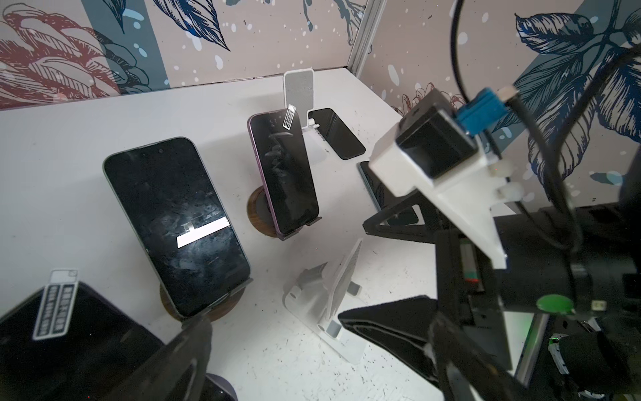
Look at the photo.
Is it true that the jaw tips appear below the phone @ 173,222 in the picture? yes
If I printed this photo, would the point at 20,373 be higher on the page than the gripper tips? no
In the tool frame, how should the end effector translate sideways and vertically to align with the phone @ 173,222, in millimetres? left: 128 / down: 23
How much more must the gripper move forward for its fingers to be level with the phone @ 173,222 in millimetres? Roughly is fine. 111
